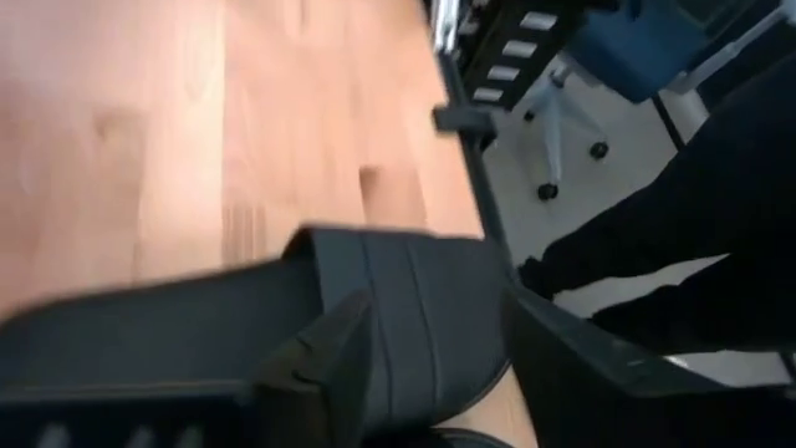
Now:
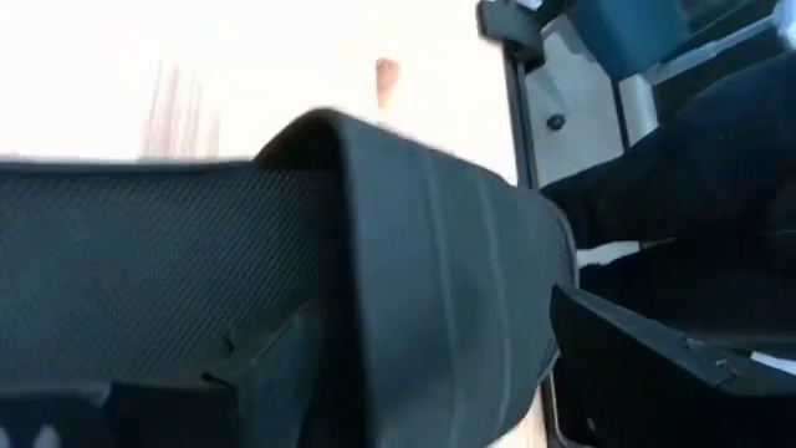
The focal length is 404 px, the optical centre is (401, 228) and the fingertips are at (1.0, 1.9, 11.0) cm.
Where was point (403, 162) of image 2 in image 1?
[353, 247]
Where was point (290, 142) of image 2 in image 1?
[291, 242]
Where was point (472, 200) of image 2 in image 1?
[403, 259]
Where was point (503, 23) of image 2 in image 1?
[456, 118]
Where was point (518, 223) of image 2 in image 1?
[446, 262]
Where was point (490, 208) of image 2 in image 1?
[416, 259]
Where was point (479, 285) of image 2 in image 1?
[409, 319]
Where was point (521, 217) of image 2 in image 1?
[450, 257]
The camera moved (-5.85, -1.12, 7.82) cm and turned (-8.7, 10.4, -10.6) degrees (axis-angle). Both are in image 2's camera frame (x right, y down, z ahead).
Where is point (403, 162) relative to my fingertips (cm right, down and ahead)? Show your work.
In image 1: (353, 247)
Lens distortion: small
With the camera's turn undone = (353, 247) rotated by (8.7, -10.4, 10.6) degrees = (279, 169)
Disparity in x = 279 - 403 = -124 px
Pixels from centre = 279 - 401 = -122 px
Depth = (focal length * move right - pixels from centre * move ahead) / disparity = (404 * (-5.85) - (-122) * 7.82) / (-124) = (-2363.4 - (-954.04)) / (-124) = -1409.36 / (-124) = 11.4 cm
Right of the camera = (x - centre x) * depth / focal length = (403 - 401) * 11.4 / 404 = 0.1 cm
Down from the camera = (y - centre y) * depth / focal length = (162 - 228) * 11.4 / 404 = -1.9 cm
Offset = (right, down, depth) - fingertips = (0.1, -1.9, 11.4) - (1.0, 1.9, 11.0) = (-0.9, -3.8, 0.4) cm
Would the fingertips close on that exact spot? no
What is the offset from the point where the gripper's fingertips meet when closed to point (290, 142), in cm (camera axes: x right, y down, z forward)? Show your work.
In image 1: (291, 242)
Lens distortion: small
With the camera's turn undone = (291, 242) rotated by (8.7, -10.4, 10.6) degrees = (211, 150)
Disparity in x = 211 - 290 = -79 px
Pixels from centre = 211 - 401 = -190 px
Depth = (focal length * move right - pixels from centre * move ahead) / disparity = (404 * (-5.85) - (-190) * 7.82) / (-79) = (-2363.4 - (-1485.8)) / (-79) = -877.6 / (-79) = 11.1 cm
Right of the camera = (x - centre x) * depth / focal length = (290 - 401) * 11.1 / 404 = -3.0 cm
Down from the camera = (y - centre y) * depth / focal length = (142 - 228) * 11.1 / 404 = -2.4 cm
Offset = (right, down, depth) - fingertips = (-3.0, -2.4, 11.1) - (1.0, 1.9, 11.0) = (-4.0, -4.3, 0.1) cm
Would the fingertips close on that exact spot? no
